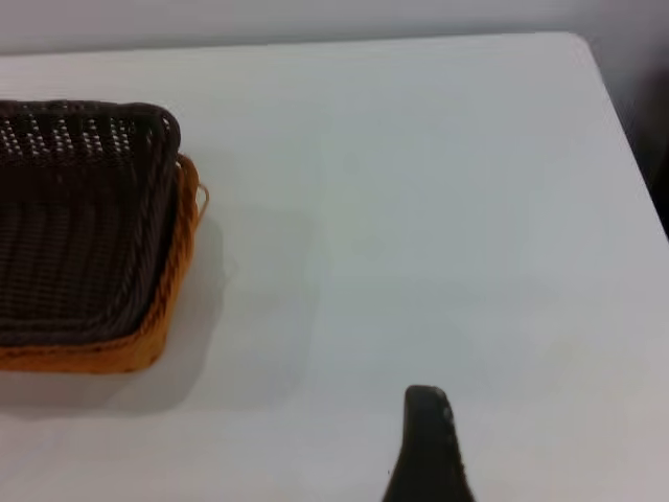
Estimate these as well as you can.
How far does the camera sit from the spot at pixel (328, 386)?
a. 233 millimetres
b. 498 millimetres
b
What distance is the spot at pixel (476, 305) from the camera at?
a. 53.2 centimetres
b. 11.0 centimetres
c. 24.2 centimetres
a
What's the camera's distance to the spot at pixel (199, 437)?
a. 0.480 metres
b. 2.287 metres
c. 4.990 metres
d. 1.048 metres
a
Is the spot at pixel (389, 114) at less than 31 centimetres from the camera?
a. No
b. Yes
a
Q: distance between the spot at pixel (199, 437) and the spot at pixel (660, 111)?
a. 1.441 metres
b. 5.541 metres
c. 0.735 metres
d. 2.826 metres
c
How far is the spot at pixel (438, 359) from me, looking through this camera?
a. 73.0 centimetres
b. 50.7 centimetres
b
